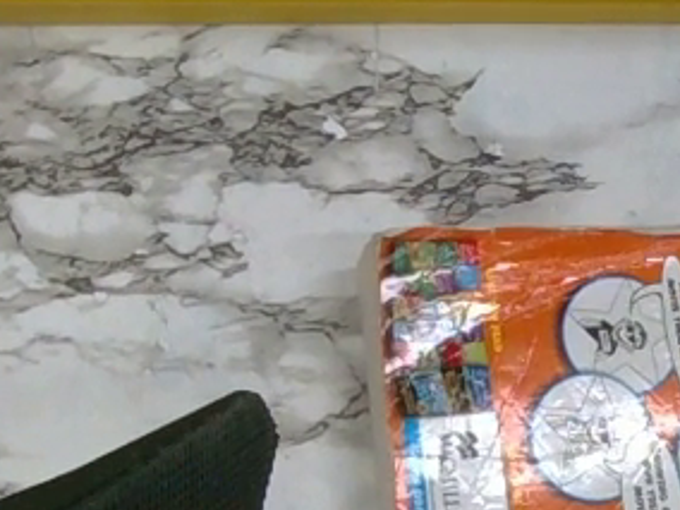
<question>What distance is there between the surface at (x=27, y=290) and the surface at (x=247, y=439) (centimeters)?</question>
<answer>around 20.6 centimeters</answer>
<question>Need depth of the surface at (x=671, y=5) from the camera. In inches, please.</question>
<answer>around 15.1 inches</answer>
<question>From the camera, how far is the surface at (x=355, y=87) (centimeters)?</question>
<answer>around 37.0 centimeters</answer>
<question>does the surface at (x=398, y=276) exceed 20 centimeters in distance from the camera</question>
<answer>yes</answer>
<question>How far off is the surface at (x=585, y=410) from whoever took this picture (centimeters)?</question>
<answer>around 30.5 centimeters</answer>
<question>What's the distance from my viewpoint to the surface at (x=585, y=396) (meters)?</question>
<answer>around 0.307 meters</answer>
